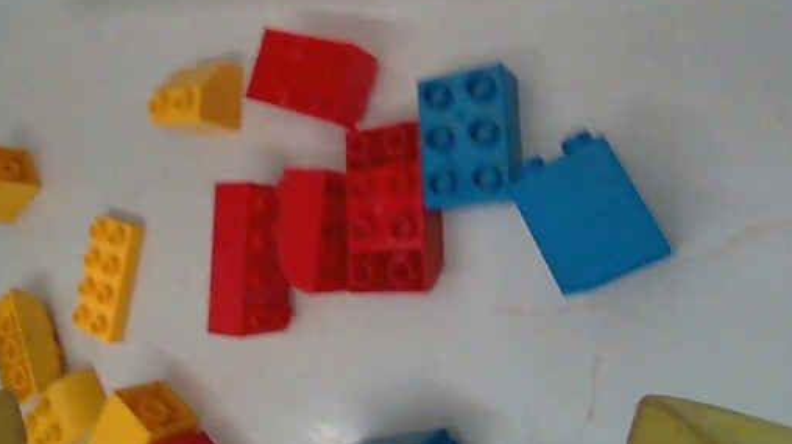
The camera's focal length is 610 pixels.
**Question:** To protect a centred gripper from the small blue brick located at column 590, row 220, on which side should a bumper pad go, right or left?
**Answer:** right

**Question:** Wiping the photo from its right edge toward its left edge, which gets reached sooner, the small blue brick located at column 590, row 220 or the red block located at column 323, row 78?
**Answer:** the small blue brick

